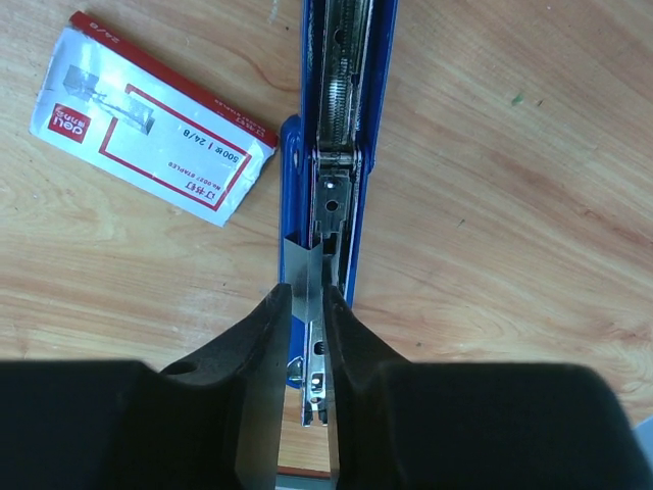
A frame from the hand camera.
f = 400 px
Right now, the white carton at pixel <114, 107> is 8.8 cm from the gripper tips.
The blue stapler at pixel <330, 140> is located 5.9 cm from the end effector's fingertips.
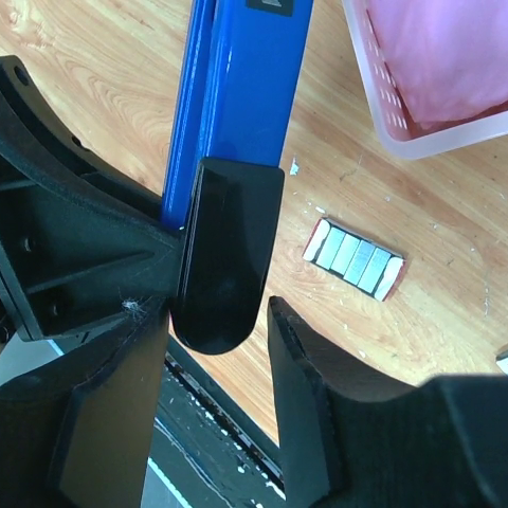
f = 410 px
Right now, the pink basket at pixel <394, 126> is 17.0 cm from the gripper tips.
